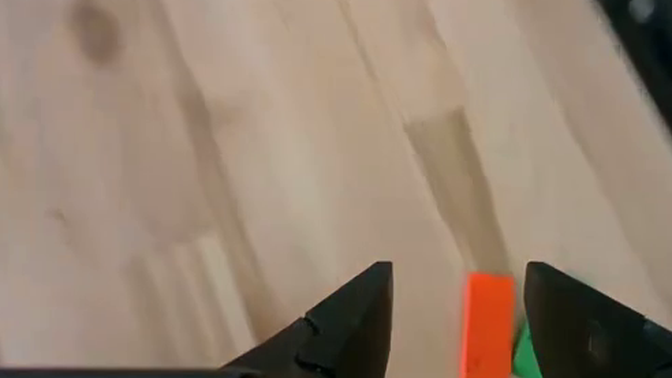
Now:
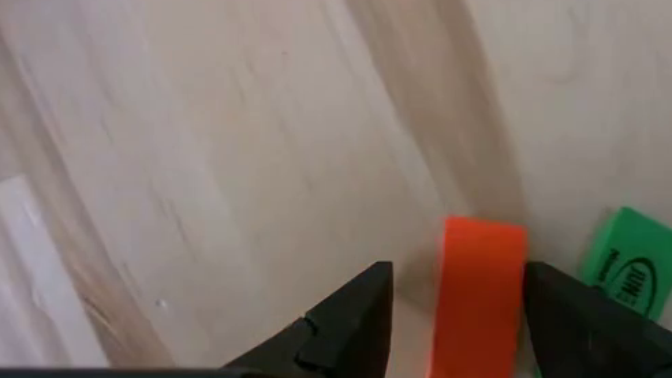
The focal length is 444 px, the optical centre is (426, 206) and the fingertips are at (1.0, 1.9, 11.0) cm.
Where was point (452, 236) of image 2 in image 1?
[474, 284]
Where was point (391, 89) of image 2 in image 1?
[437, 197]
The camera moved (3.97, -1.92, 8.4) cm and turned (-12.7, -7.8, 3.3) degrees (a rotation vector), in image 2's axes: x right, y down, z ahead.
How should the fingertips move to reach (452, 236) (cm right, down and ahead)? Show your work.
Match in image 1: (474, 284)
Lens distortion: small
Corrected for the turn = (474, 284) rotated by (12.7, 7.8, -3.3) degrees = (537, 181)
Parallax in x = 537 - 452 = 85 px
Pixels from centre = 537 - 426 = 111 px
Depth = (focal length * move right - pixels from centre * move ahead) / parallax = (444 * 3.97 - 111 * 8.4) / 85 = (1762.68 - 932.4) / 85 = 830.28 / 85 = 9.8 cm
Right of the camera = (x - centre x) * depth / focal length = (452 - 426) * 9.8 / 444 = 0.6 cm
Down from the camera = (y - centre y) * depth / focal length = (236 - 206) * 9.8 / 444 = 0.7 cm
From the fingertips = (right, down, depth) - fingertips = (0.6, 0.7, 9.8) - (1.0, 1.9, 11.0) = (-0.4, -1.2, -1.2) cm
Between the fingers? maybe
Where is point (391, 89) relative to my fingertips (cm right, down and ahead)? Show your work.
Match in image 1: (437, 197)
Lens distortion: small
Corrected for the turn = (437, 197) rotated by (12.7, 7.8, -3.3) degrees = (496, 93)
Parallax in x = 496 - 391 = 105 px
Pixels from centre = 496 - 426 = 70 px
Depth = (focal length * move right - pixels from centre * move ahead) / parallax = (444 * 3.97 - 70 * 8.4) / 105 = (1762.68 - 588) / 105 = 1174.68 / 105 = 11.2 cm
Right of the camera = (x - centre x) * depth / focal length = (391 - 426) * 11.2 / 444 = -0.9 cm
Down from the camera = (y - centre y) * depth / focal length = (89 - 206) * 11.2 / 444 = -3.0 cm
From the fingertips = (right, down, depth) - fingertips = (-0.9, -3.0, 11.2) - (1.0, 1.9, 11.0) = (-1.9, -4.9, 0.2) cm
Between the fingers? no
